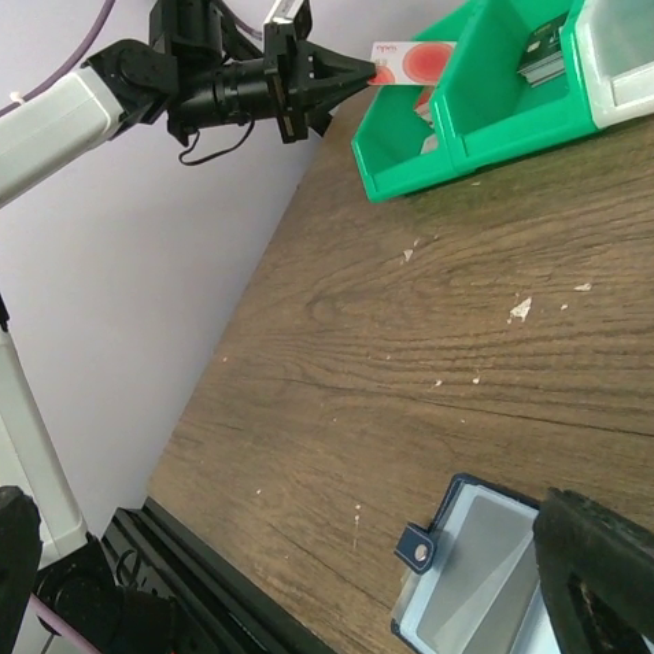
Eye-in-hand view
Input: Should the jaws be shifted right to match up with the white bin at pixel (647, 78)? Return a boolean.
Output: True
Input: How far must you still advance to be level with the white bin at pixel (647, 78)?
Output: The white bin at pixel (647, 78): 0.294 meters.
